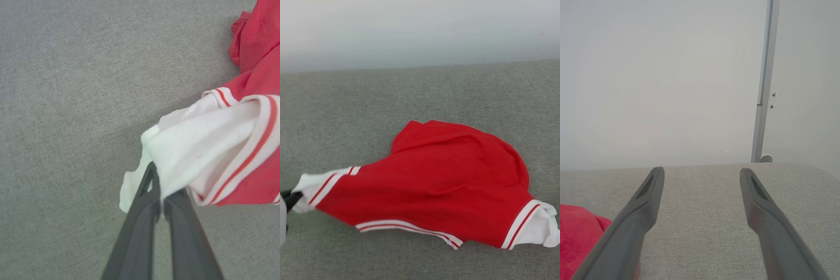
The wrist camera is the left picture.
Prompt: Depth-wise, which is further back, the surface at (17, 221) or the surface at (16, 113)?
Response: surface at (16, 113)

Prompt: Looking at this photo, what's the depth of the surface at (153, 108), in cm? Roughly is fine.
Response: 18

Prompt: How far back from the lens is the surface at (139, 34), in cm? Roughly is fine.
Response: 21

Prompt: For the log: distance between the surface at (16, 113) and the surface at (101, 223), in cm? Roughly is fine.
Response: 13

Prompt: I want to know how far the surface at (153, 108) is from the surface at (139, 34). Give it in cm. Roughly is fine.
Response: 9

Prompt: ok so the surface at (58, 30) and the surface at (101, 223), which one is further away from the camera in this shot
Response: surface at (58, 30)

Prompt: From where this photo was taken, how far away is the surface at (89, 119), in cm? Roughly is fine.
Response: 19

